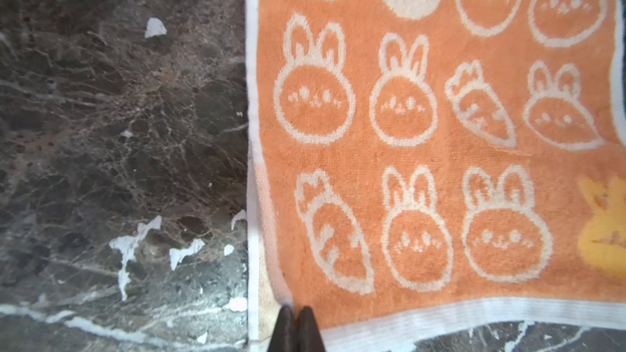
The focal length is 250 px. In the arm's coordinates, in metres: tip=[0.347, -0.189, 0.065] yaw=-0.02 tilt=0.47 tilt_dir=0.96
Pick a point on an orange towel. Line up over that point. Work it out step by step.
Orange towel: pixel (452, 168)
Where the gripper would land: (265, 262)
Offset right in the image ~ 0.115 m
Offset up in the image ~ 0.053 m
Image right, in the arm's axes = (cos(yaw), sin(yaw)) = (cos(-0.02), sin(-0.02)) = (1.000, -0.020)
Image up, in the arm's axes = (-sin(yaw), cos(yaw)) = (0.020, 1.000)
Move = offset right * image right + offset up * image up = 0.115 * (1.000, -0.020) + 0.053 * (0.020, 1.000) = (0.116, 0.051) m
New position = tip + move = (0.347, -0.189) + (0.116, 0.051) = (0.463, -0.138) m
Length of the move = sqrt(0.116**2 + 0.051**2) = 0.127 m
Lined up already (within 0.02 m)? 0.127 >= 0.02, so no
